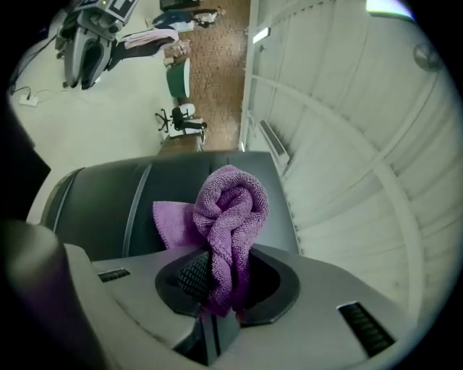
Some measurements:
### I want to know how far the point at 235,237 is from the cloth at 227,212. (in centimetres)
Around 2.2 centimetres, point to point.

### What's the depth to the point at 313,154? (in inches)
Roughly 68.1 inches from the viewpoint.

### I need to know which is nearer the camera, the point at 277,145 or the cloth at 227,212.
That's the cloth at 227,212.

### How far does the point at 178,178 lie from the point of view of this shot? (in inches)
Roughly 8.2 inches from the viewpoint.

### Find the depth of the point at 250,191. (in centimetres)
Around 10.1 centimetres.

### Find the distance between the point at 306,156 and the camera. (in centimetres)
The point at 306,156 sits about 190.2 centimetres away.

